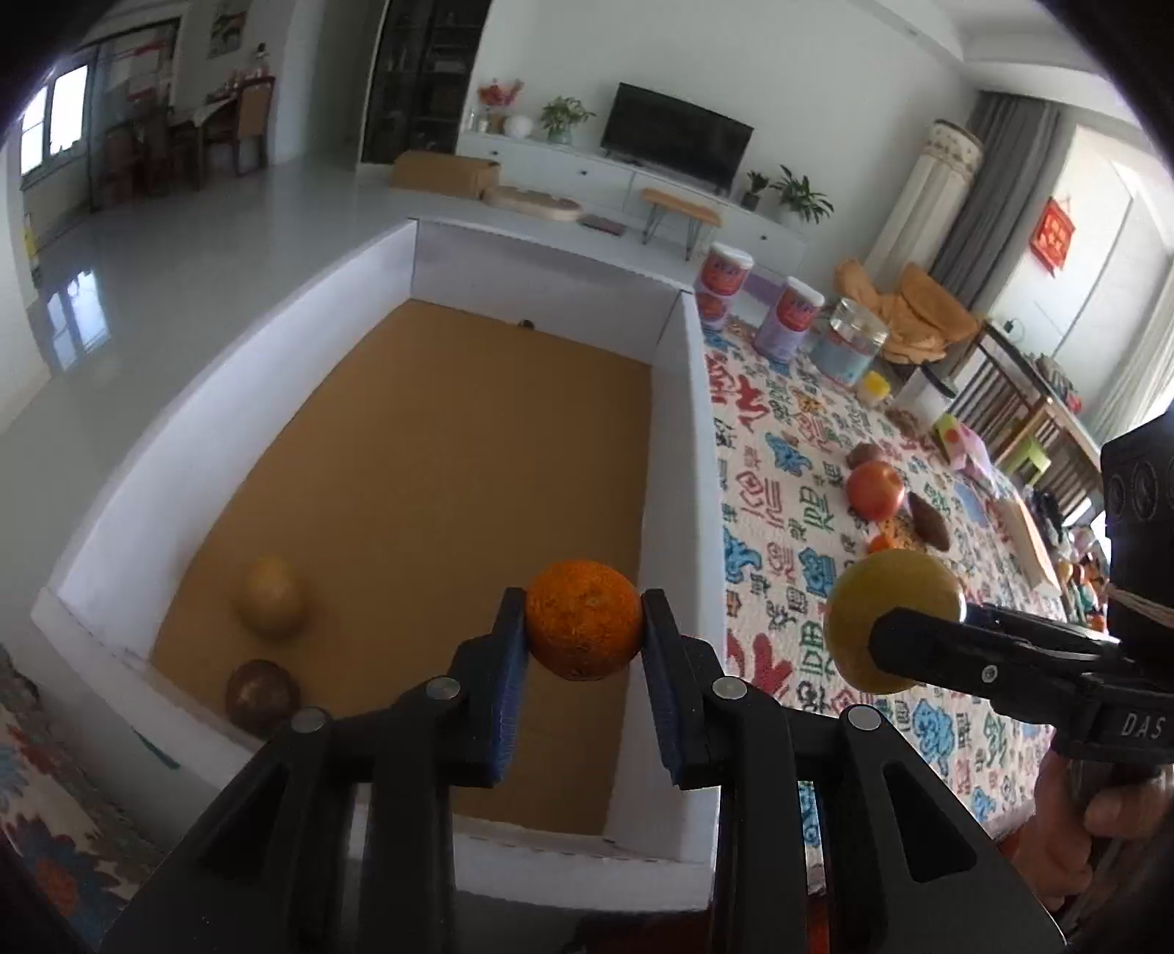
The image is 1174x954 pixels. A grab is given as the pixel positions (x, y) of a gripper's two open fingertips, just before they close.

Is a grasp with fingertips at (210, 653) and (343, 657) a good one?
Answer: No

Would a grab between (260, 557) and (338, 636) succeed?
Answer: Yes

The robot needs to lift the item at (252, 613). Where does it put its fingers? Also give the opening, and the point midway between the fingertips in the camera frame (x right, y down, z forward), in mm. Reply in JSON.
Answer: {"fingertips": [[238, 644], [318, 578]], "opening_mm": 65, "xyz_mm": [-172, 71, 208]}

